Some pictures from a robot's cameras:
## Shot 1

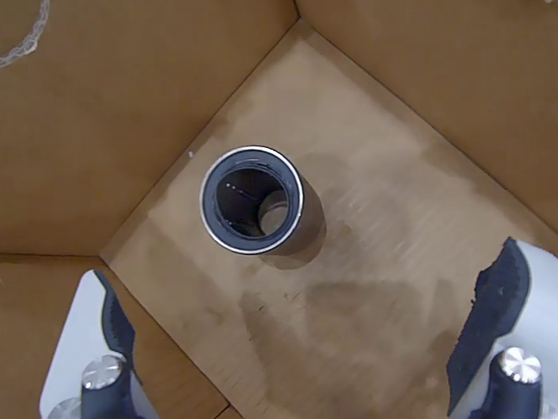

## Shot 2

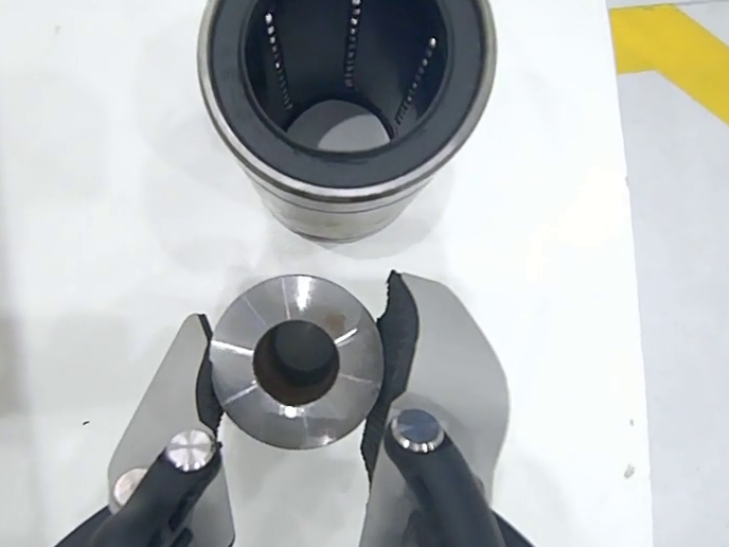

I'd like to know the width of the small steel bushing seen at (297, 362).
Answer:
Approximately 3.5 centimetres
